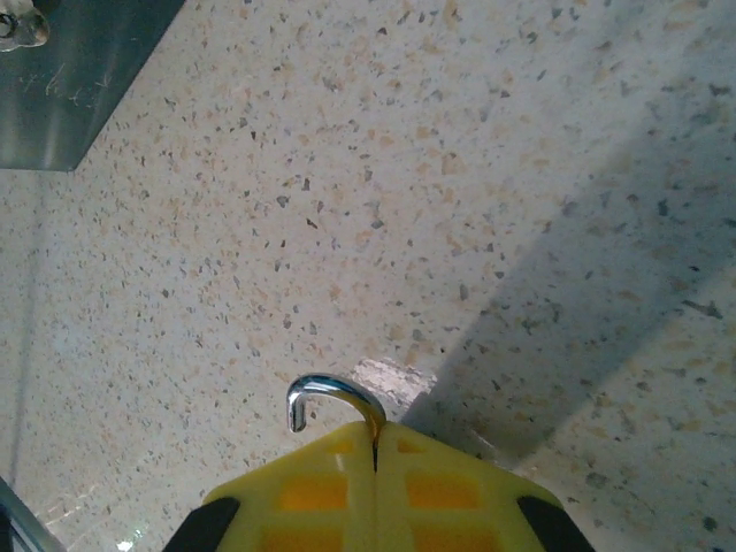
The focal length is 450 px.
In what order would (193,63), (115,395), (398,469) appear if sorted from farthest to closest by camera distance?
(115,395)
(193,63)
(398,469)

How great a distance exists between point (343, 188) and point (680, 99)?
0.069m

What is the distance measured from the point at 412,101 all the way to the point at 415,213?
2.4 cm

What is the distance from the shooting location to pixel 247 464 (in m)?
0.151

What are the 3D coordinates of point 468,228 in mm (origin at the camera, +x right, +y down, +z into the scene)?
(21, -11, 94)

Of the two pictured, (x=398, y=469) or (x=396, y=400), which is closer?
(x=398, y=469)

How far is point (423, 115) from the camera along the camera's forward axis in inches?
3.79

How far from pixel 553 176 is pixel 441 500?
6.0cm

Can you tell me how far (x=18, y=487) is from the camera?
0.307 m

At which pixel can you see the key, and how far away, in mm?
[330,383], 116 mm

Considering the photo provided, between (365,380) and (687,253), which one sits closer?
(687,253)

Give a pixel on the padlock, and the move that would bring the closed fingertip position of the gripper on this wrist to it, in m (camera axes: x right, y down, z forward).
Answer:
(25, 30), offset (-0.094, -0.102, 0.028)

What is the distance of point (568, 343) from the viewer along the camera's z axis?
8.6 cm

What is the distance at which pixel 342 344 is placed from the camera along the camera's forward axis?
0.119 meters

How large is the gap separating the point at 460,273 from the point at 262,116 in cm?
7.1

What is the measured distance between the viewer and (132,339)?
18.4 cm

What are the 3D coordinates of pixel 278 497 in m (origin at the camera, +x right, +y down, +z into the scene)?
(-0.014, 0.033, 0.067)

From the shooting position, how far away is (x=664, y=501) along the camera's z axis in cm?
8.0

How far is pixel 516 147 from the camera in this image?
8.6 cm
